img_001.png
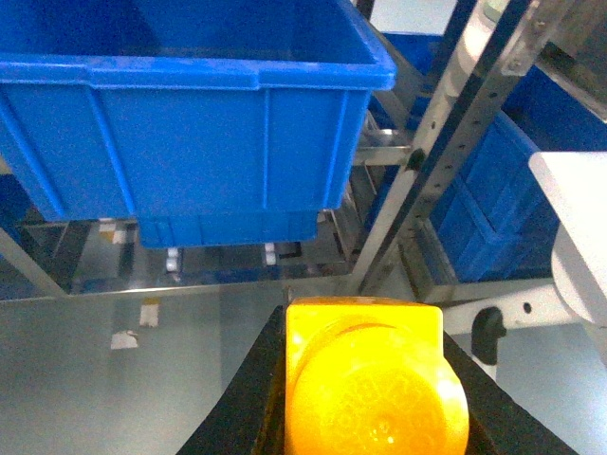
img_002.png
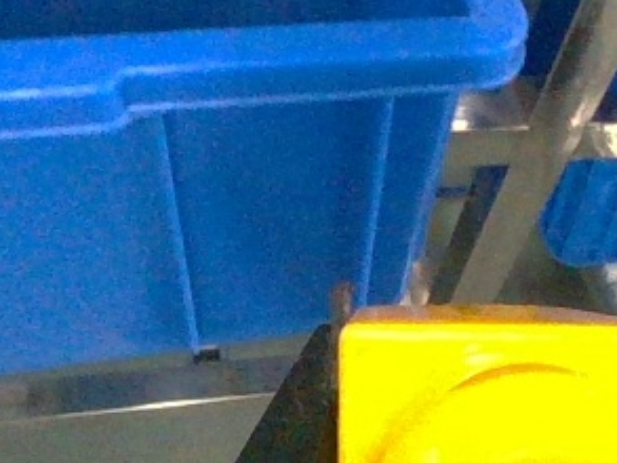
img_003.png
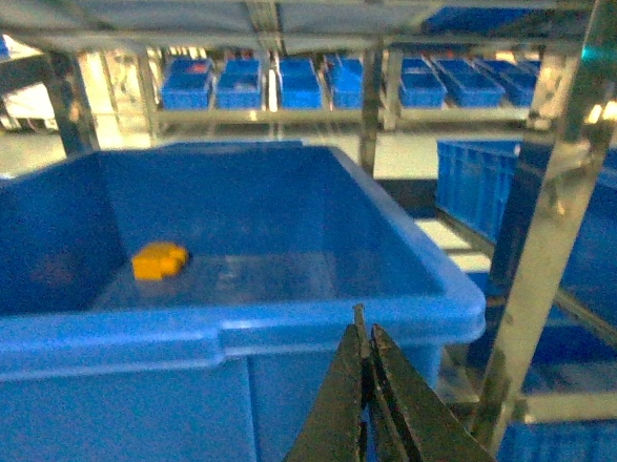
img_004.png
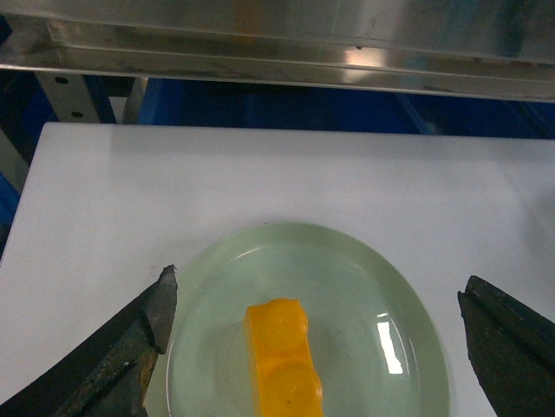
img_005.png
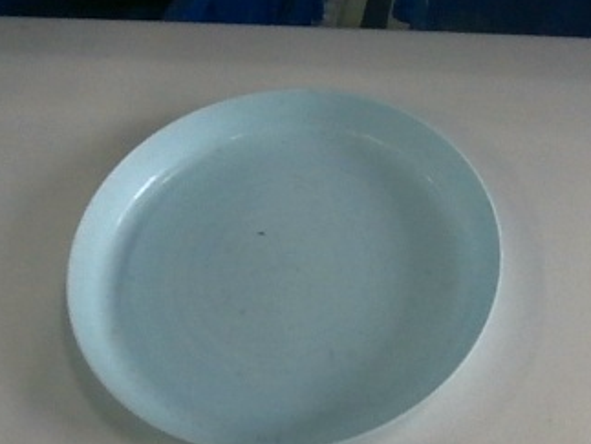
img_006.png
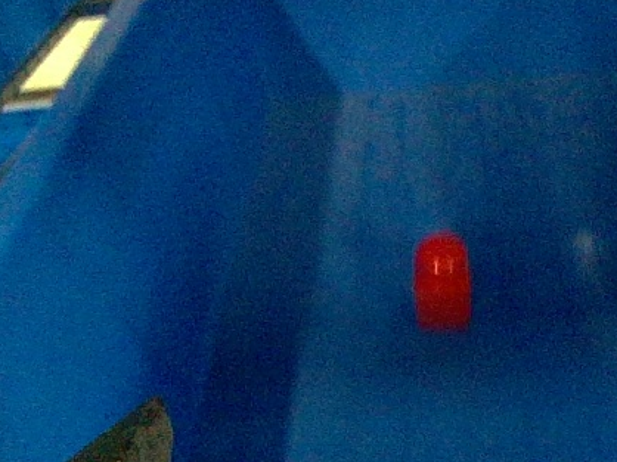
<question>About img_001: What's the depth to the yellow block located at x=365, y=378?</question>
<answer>6.1 centimeters</answer>
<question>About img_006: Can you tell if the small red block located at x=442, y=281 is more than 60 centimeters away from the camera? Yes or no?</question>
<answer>no</answer>
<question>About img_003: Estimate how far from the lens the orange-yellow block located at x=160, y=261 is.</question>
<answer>58.4 centimeters</answer>
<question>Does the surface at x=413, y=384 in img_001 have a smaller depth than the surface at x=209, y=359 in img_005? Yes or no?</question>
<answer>yes</answer>
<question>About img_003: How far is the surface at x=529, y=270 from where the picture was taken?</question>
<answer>31.2 centimeters</answer>
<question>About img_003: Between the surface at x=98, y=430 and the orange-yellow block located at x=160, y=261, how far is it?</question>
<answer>40.5 centimeters</answer>
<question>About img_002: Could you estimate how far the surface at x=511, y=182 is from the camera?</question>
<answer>51.0 centimeters</answer>
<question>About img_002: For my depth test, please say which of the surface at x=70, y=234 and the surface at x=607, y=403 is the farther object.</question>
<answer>the surface at x=70, y=234</answer>
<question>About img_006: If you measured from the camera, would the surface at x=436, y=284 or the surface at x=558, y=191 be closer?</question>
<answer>the surface at x=436, y=284</answer>
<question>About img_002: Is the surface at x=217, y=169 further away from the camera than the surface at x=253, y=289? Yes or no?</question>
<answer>no</answer>
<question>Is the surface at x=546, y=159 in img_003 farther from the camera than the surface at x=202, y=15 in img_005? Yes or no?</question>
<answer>no</answer>
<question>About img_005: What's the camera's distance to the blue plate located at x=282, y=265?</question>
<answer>32.4 centimeters</answer>
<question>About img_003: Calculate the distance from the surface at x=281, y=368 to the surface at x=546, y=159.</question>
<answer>22.0 centimeters</answer>
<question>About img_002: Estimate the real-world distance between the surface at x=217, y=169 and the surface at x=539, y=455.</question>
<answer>20.7 centimeters</answer>
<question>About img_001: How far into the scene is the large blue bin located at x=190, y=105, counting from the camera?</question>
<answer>30.4 centimeters</answer>
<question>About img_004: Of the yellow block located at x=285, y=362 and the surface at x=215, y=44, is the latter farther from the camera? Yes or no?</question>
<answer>yes</answer>
